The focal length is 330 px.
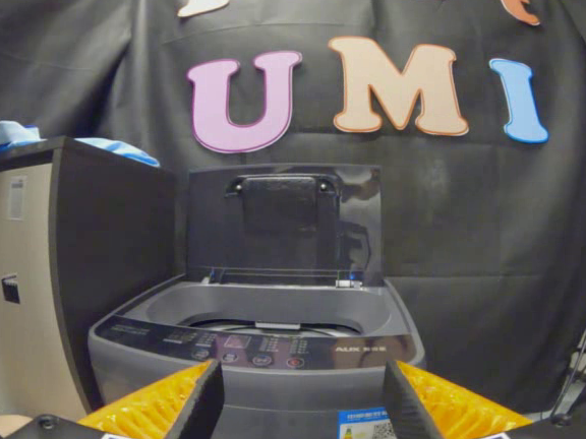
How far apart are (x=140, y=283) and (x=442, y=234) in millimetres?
620

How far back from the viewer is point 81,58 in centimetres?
68.1

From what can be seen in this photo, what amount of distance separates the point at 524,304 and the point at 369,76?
0.750 meters

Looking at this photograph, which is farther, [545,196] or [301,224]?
[545,196]

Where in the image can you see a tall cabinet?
(9, 285)

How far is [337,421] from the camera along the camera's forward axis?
237 millimetres

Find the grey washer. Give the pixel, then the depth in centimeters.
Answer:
[264, 426], 24.0 centimeters

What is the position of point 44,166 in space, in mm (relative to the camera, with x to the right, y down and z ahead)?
(-279, -72, 292)

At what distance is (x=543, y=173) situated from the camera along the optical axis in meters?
0.662

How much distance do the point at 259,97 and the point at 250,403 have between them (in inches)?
29.04

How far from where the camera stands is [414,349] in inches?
10.74

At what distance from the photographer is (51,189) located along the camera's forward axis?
0.954ft

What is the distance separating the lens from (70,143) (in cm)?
30.2

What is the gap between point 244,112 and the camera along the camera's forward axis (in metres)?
0.772

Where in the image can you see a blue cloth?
[4, 136]

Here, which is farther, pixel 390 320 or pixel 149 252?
pixel 149 252

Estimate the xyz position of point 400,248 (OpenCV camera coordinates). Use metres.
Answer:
(0.238, 0.073, 0.710)

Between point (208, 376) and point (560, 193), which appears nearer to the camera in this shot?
point (208, 376)

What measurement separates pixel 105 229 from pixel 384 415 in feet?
1.309

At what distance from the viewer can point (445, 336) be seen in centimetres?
68.9
